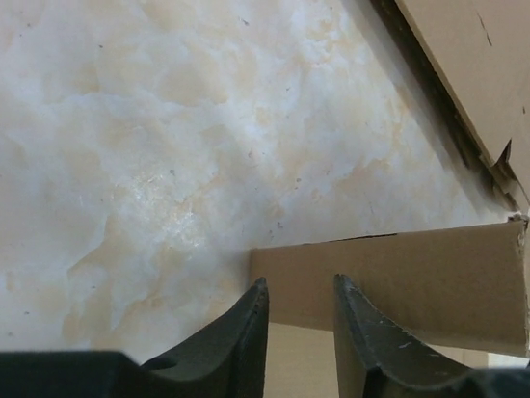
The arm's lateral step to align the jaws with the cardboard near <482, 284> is 4.9 cm to the right.
